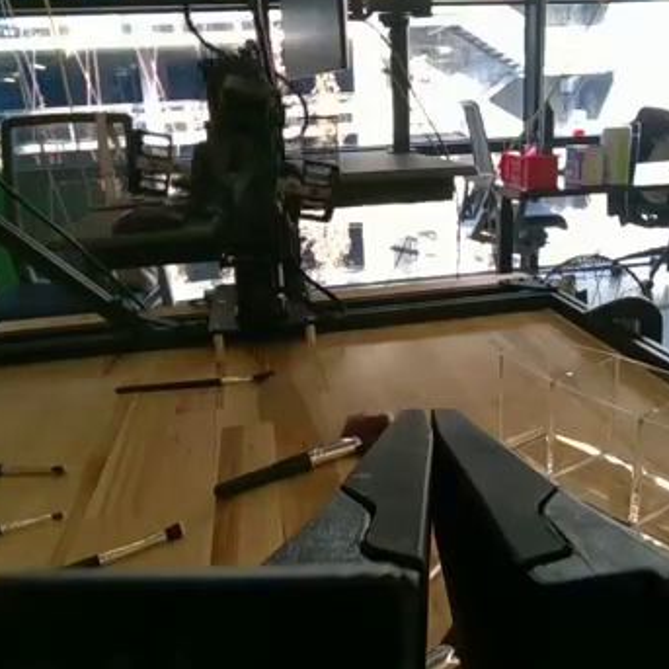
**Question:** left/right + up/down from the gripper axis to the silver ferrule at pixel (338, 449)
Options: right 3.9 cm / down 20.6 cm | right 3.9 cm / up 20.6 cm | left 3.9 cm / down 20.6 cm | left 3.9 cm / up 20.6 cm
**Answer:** left 3.9 cm / down 20.6 cm

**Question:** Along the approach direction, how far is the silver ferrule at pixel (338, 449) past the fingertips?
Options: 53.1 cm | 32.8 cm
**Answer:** 32.8 cm

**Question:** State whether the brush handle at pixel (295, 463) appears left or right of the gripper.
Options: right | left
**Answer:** left

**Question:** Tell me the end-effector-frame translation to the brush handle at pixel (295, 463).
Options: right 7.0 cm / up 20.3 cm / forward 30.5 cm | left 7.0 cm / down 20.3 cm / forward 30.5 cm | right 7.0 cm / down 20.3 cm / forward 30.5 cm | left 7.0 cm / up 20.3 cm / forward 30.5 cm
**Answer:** left 7.0 cm / down 20.3 cm / forward 30.5 cm

